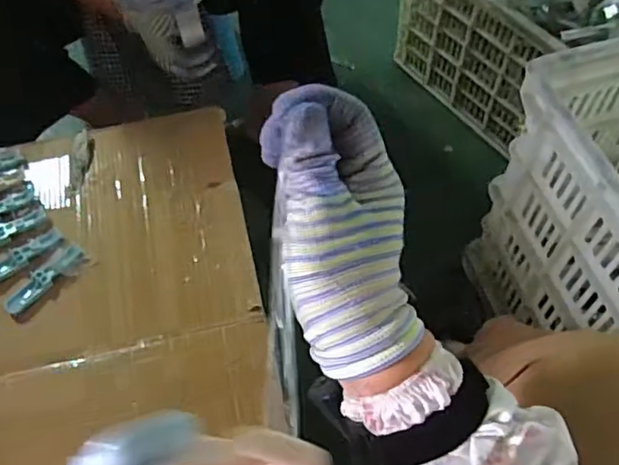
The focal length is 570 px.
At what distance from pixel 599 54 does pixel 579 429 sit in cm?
40.7

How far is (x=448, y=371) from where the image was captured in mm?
295

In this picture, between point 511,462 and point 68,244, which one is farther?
point 68,244

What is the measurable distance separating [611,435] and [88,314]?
51.1cm

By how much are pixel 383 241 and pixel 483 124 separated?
0.875 metres

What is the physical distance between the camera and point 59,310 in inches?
24.17

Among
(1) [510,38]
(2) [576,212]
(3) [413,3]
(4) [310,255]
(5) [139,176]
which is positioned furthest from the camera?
(3) [413,3]

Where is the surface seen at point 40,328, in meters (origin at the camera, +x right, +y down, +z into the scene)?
(-0.289, 0.105, 0.604)

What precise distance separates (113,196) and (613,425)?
0.570m

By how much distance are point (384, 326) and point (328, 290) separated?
3.6 cm

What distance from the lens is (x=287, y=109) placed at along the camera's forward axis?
0.278 m

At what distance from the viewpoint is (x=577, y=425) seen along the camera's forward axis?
0.467 meters

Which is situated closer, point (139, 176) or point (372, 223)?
point (372, 223)

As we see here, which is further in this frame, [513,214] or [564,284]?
[513,214]

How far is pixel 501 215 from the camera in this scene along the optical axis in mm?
790

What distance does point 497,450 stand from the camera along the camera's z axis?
0.940ft

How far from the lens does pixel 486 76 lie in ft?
3.412

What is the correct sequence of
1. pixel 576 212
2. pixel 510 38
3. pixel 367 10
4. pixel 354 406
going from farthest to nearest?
pixel 367 10
pixel 510 38
pixel 576 212
pixel 354 406

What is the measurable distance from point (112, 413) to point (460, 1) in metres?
0.846

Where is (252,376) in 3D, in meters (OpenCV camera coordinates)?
(-0.056, 0.143, 0.553)

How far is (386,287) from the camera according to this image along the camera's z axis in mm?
300

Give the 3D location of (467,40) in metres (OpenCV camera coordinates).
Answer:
(0.278, -0.335, 1.031)

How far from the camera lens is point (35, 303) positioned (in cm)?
61.1
